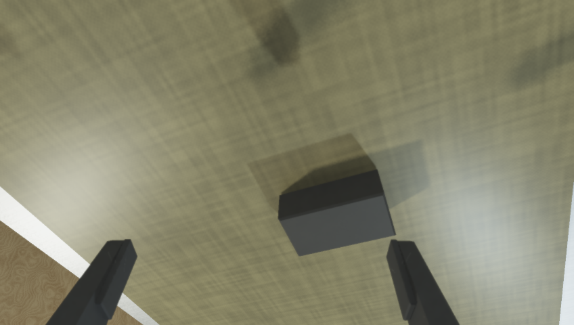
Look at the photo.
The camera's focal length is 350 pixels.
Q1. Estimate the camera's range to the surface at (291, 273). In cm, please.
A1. 22.7 cm

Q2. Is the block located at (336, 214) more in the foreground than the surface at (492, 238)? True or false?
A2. true

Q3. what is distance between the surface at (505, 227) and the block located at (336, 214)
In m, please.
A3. 0.104 m

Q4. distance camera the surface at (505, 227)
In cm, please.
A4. 19.8 cm

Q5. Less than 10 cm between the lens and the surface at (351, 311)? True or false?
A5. false

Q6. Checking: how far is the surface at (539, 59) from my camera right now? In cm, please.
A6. 14.0 cm

